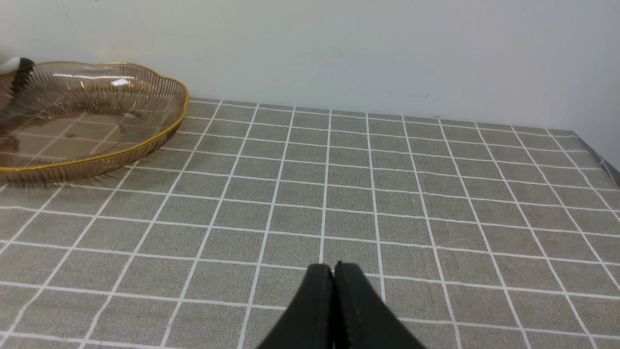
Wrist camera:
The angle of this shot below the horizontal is 32°.
